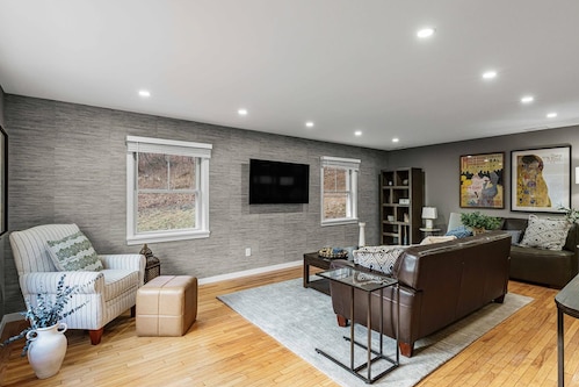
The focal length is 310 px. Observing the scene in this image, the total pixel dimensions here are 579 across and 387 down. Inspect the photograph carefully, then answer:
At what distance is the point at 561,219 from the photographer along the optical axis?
4.64 meters

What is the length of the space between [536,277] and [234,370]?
4453mm

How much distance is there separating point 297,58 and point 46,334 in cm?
275

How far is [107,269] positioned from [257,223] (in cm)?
226

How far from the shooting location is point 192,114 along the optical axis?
4089 millimetres

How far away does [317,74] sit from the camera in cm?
271

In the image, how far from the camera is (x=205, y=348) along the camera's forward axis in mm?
2711

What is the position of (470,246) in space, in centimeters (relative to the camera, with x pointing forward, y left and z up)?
(284, -168, -49)

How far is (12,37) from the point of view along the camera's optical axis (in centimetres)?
211

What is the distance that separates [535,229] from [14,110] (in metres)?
6.90

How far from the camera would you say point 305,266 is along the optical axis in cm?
430

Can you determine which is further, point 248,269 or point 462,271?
point 248,269

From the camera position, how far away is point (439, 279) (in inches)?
101

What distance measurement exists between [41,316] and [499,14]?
3653 millimetres

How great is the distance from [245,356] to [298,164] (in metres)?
3.59

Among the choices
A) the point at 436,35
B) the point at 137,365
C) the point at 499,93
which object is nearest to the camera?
the point at 436,35

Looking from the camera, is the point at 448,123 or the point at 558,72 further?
the point at 448,123

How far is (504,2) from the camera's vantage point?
5.34ft

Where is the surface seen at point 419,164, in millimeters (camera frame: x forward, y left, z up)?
(6655, -2824, 629)

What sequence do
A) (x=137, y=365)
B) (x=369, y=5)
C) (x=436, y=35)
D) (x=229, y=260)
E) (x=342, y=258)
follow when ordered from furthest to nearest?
(x=229, y=260)
(x=342, y=258)
(x=137, y=365)
(x=436, y=35)
(x=369, y=5)

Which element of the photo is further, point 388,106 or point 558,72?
point 388,106

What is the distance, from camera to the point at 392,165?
7.28m

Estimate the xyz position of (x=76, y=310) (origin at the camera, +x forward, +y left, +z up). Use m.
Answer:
(2.70, 1.81, -1.00)
